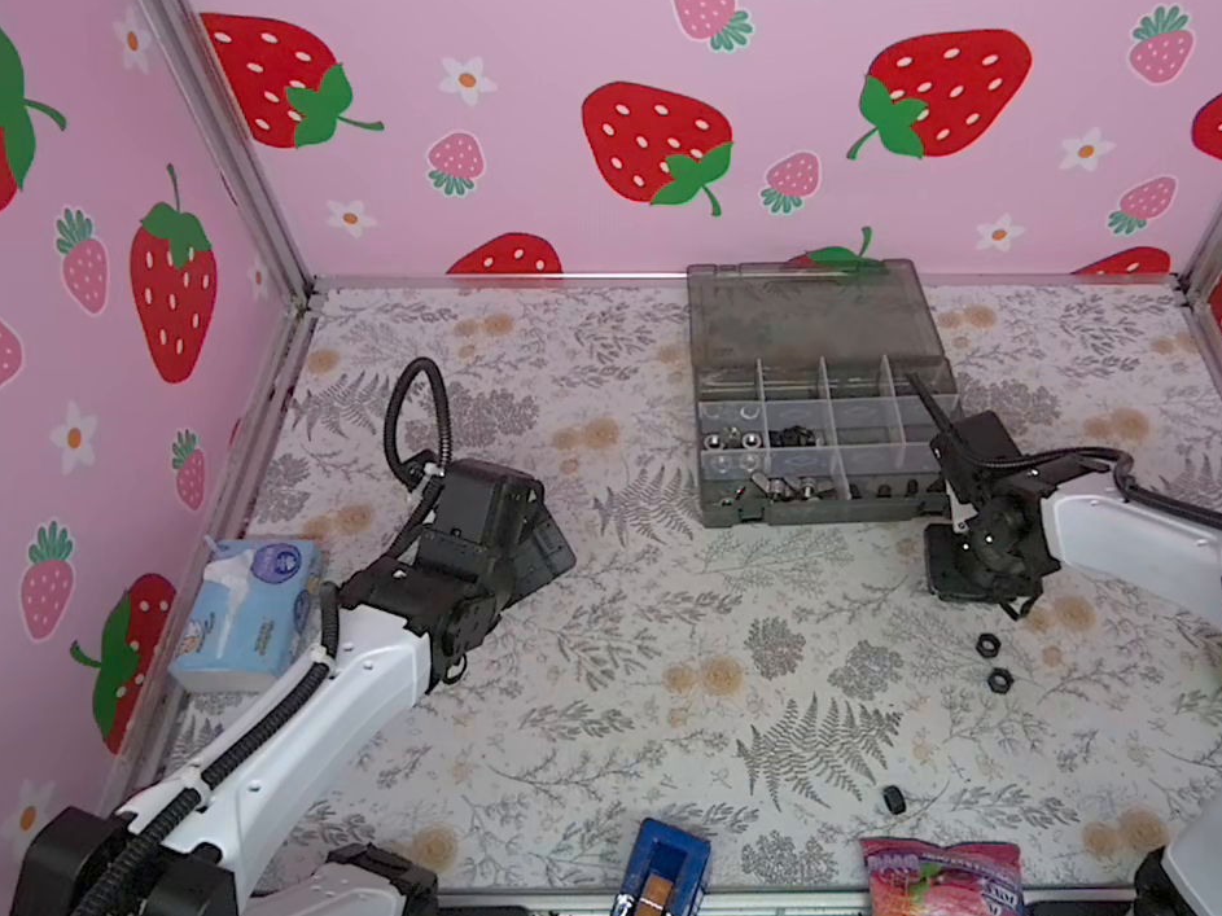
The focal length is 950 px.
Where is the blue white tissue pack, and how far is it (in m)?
(242, 621), 0.867 m
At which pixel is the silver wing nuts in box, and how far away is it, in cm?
(780, 491), 102.0 cm
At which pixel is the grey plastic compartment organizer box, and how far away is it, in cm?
(818, 385), 112.3 cm
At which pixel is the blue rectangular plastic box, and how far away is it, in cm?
(656, 901), 71.4 cm
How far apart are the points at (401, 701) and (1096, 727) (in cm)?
64.0
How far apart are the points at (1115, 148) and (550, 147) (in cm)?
67.2
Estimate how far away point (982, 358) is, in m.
1.157
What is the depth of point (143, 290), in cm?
94.3
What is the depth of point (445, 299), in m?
1.217
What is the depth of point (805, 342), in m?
1.169
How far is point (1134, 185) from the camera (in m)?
1.170
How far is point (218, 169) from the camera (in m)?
1.081
